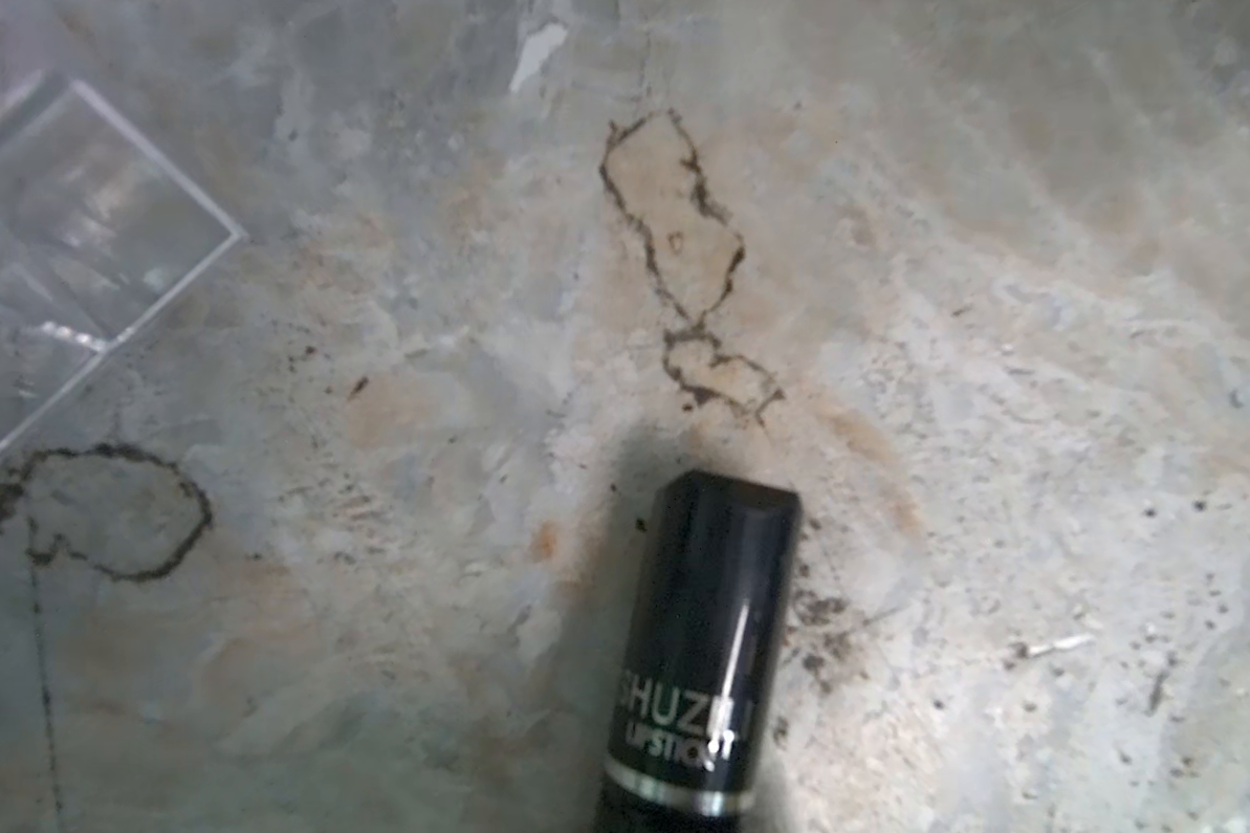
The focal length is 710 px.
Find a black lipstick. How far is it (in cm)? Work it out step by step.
Position in the image: (687, 735)
Edge pixels: (603, 786), (745, 810)
Size in the image = sqrt((745 - 603)^2 + (810 - 786)^2) = 144 px
Real size ≈ 1.9 cm
Depth = focal length * real size / size in the image = 710 * 1.9 / 144 = 9.4 cm
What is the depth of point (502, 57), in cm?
10.3
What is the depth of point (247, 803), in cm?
9.9
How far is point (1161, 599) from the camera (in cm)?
11.4
